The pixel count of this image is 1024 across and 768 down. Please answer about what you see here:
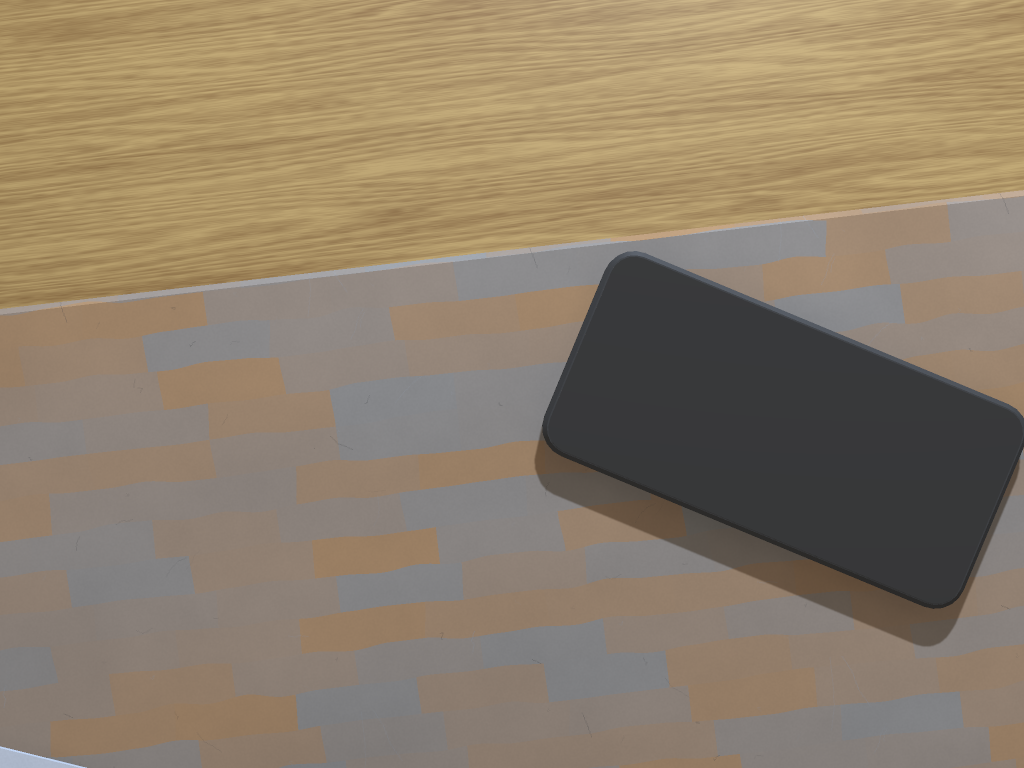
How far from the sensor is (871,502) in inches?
24.44

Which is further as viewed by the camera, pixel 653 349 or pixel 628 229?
pixel 628 229

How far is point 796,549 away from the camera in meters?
0.621

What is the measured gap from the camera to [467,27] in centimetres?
143.6

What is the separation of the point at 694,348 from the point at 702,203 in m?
0.833

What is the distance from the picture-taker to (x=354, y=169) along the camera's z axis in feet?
4.717

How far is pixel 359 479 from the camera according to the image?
0.629m

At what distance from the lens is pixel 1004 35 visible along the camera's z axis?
1.435 meters

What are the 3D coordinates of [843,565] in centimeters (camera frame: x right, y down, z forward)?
(11.2, 6.1, 62.1)

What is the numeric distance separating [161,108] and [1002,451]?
3.141 ft

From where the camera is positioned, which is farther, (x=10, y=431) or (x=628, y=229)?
(x=628, y=229)

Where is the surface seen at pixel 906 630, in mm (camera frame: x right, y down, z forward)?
(135, 84, 630)

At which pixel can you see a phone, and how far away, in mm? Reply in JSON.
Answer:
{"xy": [784, 429], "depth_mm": 620}

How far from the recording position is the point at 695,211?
143.8cm

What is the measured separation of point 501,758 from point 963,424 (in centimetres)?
19.4

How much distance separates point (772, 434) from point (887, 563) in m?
0.059

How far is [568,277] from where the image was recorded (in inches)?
24.71
